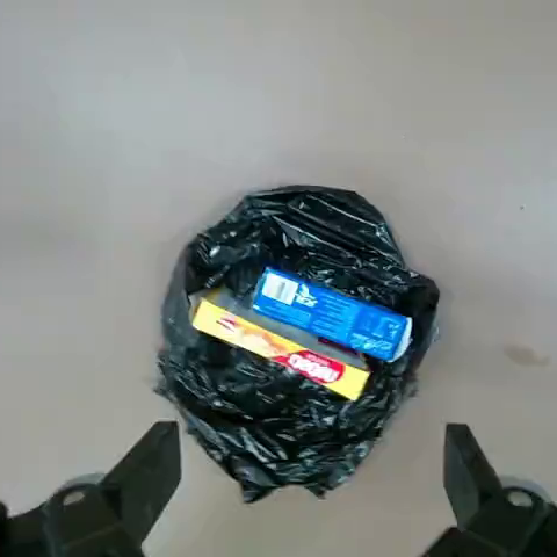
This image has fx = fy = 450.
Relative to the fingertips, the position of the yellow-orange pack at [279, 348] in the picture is higher.
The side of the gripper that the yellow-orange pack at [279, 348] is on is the left.
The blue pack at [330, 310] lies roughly 360 mm from the fingertips.
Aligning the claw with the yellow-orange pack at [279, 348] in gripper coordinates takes 61 mm left and 60 mm down.
